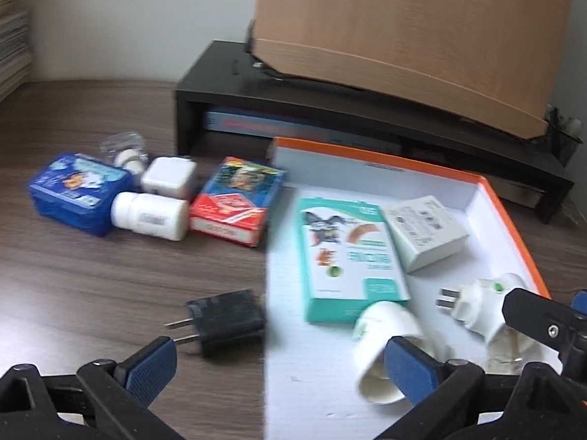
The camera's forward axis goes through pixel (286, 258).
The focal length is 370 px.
**Question:** Where would the white bottle be in the camera's coordinate system (x right, y down, z forward)? Give x, y, z in cm.
**Answer:** (-10.1, -3.3, 26.5)

**Question:** x, y, z in cm of the black plug adapter relative to the camera (x right, y down, z forward)?
**Answer:** (-3.5, 4.0, 22.2)

**Question:** Determine the 3D coordinates of the white cylinder in the camera frame, defined as x right, y down, z forward, and express them in cm.
**Answer:** (5.6, 4.0, 20.4)

